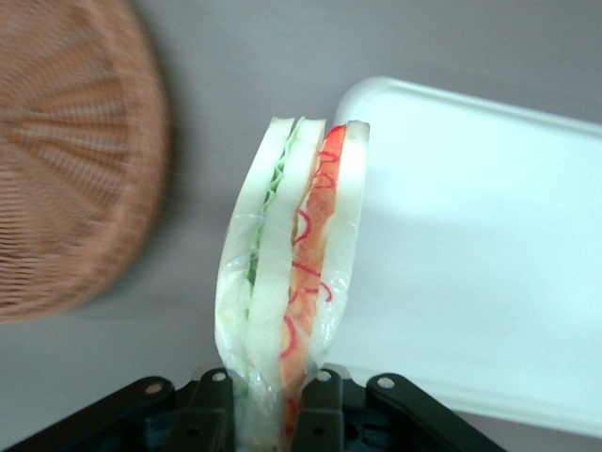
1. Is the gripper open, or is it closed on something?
The gripper is closed on the wrapped sandwich.
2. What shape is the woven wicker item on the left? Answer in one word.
Round
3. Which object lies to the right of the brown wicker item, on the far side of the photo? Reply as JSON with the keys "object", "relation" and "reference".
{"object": "white tray", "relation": "to the right of", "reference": "brown wicker item"}
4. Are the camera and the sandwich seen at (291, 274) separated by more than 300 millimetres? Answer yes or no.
No.
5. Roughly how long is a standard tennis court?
A standard tennis court is about 23.8 metres (78 feet) long.
